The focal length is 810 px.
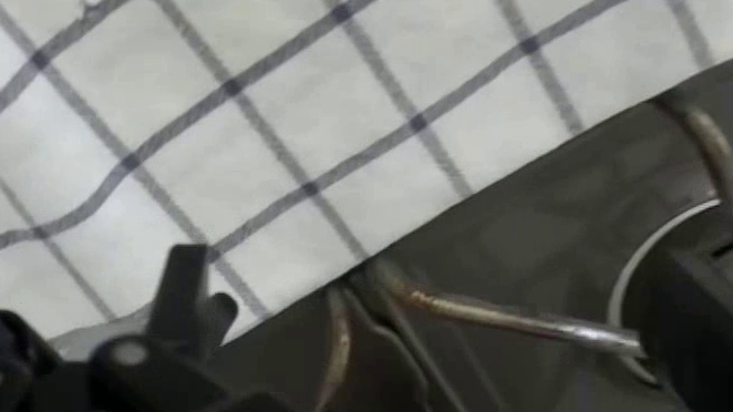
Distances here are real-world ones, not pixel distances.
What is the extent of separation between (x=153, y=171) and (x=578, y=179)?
143 millimetres

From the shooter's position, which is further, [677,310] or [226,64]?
[226,64]

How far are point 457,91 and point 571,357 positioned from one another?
0.117 m

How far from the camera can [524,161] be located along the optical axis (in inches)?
10.10

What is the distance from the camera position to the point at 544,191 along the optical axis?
28.5 cm

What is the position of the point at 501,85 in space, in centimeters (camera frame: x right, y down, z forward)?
(4.1, -3.7, 25.7)

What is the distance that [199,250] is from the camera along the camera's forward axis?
150mm

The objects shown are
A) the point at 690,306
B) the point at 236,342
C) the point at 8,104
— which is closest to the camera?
the point at 690,306

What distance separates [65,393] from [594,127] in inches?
8.15

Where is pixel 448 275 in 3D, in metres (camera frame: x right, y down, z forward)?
(0.028, 0.024, 0.293)

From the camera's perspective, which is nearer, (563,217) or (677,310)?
(677,310)

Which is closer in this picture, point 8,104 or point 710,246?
point 8,104

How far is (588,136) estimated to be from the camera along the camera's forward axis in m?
0.276

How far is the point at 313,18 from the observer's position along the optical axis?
0.238 metres

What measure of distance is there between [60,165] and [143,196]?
2.6 centimetres

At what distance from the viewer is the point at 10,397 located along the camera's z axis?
99 millimetres

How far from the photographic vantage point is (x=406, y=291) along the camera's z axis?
0.828 feet

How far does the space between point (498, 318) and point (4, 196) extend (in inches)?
5.94

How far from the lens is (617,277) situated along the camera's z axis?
31.4 cm

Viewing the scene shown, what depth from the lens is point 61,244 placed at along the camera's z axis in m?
0.237

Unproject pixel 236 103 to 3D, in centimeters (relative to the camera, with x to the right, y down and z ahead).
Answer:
(-3.9, -3.1, 24.2)

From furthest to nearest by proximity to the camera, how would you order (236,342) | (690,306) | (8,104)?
(236,342) > (8,104) > (690,306)

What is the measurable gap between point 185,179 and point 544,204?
124 millimetres
